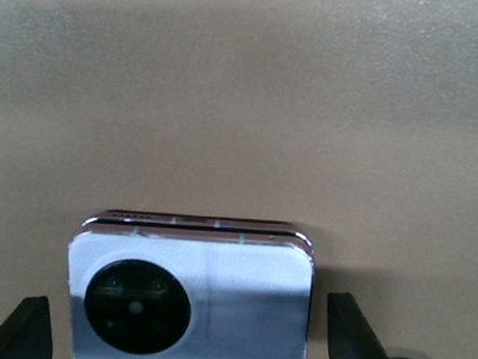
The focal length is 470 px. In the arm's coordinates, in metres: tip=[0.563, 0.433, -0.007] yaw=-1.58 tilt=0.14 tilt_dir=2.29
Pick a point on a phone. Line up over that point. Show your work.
Phone: at (191, 318)
Spot straight below the gripper: (189, 302)
Error right in the image ≈ 0.004 m
Error up in the image ≈ 0.007 m (measured in the arm's xy plane; from this camera angle, the point appears below the landing spot)
Image right, in the arm's axes = (cos(yaw), sin(yaw)) = (cos(-1.58), sin(-1.58)) = (-0.009, -1.000)
Image up, in the arm's axes = (-sin(yaw), cos(yaw)) = (1.000, -0.009)
Move = error right × image right + error up × image up = 0.004 × (-0.009, -1.000) + 0.007 × (1.000, -0.009) = (0.007, -0.004) m
Goal = tip + move = (0.563, 0.433) + (0.007, -0.004) = (0.570, 0.429) m
Length of the move = √(0.007² + (-0.004)²) = 0.008 m
Lined up before moving (within 0.02 m)? 0.008 < 0.02, so yes
